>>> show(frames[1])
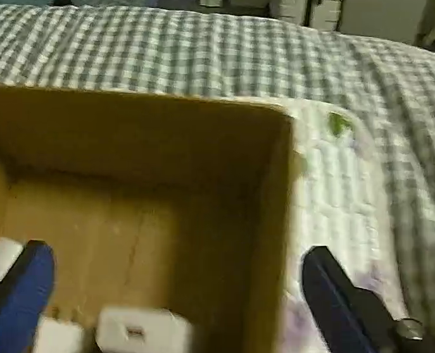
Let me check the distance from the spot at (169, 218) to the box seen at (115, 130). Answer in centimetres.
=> 8.5 cm
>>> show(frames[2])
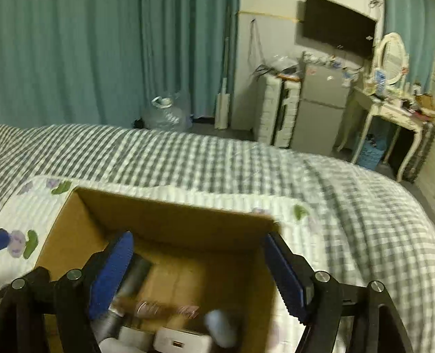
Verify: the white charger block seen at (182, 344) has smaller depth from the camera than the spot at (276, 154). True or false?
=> true
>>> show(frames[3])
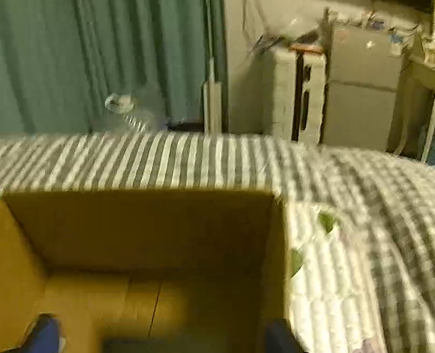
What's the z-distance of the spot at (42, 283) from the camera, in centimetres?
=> 27.2 cm
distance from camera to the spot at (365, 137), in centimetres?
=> 168.5 cm
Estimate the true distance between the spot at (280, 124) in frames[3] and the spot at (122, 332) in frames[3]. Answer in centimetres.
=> 154.4 cm
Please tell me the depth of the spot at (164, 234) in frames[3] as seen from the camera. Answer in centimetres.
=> 23.5 cm
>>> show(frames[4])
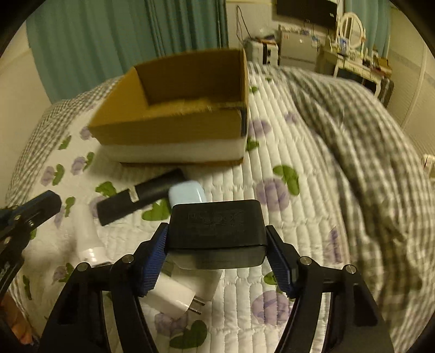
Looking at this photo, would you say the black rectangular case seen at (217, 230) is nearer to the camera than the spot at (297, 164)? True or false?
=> true
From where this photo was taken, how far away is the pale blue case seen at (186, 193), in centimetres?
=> 22.0 cm
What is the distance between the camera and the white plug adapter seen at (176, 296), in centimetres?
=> 12.8 cm
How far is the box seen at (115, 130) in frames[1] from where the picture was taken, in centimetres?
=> 25.0 cm
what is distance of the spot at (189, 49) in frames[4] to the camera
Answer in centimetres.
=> 158.3 cm
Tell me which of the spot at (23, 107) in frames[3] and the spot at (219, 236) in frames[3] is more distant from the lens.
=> the spot at (23, 107) in frames[3]
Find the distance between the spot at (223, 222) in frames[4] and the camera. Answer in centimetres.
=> 10.0 cm
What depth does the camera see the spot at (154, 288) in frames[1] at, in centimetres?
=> 27.3 cm
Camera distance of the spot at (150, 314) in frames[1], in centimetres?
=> 21.1 cm
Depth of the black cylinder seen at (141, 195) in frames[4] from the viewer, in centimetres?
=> 22.2 cm
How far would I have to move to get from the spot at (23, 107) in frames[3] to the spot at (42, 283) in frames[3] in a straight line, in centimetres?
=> 140.1 cm
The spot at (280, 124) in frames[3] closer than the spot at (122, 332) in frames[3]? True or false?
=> false
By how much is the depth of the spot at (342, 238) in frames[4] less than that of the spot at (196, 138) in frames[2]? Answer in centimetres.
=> 30.3 cm
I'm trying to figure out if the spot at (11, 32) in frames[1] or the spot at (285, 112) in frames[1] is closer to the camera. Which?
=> the spot at (285, 112) in frames[1]
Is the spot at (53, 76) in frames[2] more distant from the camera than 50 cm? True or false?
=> true
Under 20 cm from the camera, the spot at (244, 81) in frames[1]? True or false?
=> false
